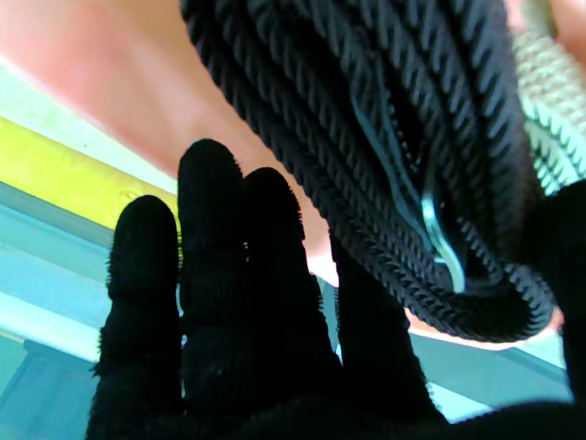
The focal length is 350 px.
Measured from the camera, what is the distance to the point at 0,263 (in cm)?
30.3

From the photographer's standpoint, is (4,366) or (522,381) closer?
(4,366)

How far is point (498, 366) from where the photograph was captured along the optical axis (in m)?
0.437

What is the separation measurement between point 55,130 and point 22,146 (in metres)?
0.046

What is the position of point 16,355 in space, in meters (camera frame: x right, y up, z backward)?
(-0.226, -0.111, -0.283)

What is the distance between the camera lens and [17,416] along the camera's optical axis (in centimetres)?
26.8

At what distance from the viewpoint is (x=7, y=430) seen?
26.3 centimetres

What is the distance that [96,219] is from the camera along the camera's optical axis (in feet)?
1.125

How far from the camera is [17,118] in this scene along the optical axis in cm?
33.2

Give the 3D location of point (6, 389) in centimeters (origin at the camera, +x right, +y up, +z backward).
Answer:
(-22.7, -13.4, -27.2)

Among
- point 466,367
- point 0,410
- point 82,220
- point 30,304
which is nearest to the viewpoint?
point 0,410

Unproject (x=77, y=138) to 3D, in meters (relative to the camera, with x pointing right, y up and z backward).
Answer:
(-0.205, 0.077, -0.330)

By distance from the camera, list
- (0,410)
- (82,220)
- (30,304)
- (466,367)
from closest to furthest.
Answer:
1. (0,410)
2. (30,304)
3. (82,220)
4. (466,367)

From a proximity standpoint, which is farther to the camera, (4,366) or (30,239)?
(30,239)

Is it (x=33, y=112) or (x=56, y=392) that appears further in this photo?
(x=33, y=112)

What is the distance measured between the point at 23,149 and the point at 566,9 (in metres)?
0.422

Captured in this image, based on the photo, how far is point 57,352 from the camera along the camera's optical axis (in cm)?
29.2

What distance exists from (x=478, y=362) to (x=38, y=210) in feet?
1.692

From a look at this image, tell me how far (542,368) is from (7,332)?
60.4 centimetres

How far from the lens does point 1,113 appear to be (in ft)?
1.099

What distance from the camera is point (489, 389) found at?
0.418m

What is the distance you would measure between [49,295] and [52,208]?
8.5 cm

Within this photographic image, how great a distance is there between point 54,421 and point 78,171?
0.225m
